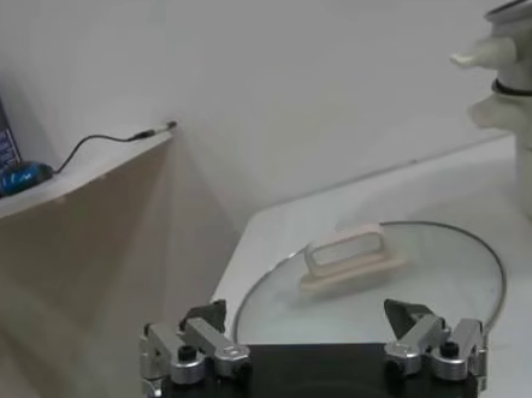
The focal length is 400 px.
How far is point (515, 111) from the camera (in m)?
0.36
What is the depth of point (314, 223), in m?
0.63
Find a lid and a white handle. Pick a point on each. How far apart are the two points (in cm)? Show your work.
Lid: at (441, 272), depth ≈ 40.1 cm
White handle: at (362, 232), depth ≈ 41.5 cm
Difference in the image plane ≈ 8.7 cm
Depth difference = 41.5 - 40.1 = 1.4 cm
Total distance = √(difference in the image plane² + depth difference²) = √(8.7² + 1.4²) = 8.8 cm
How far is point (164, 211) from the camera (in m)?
0.84
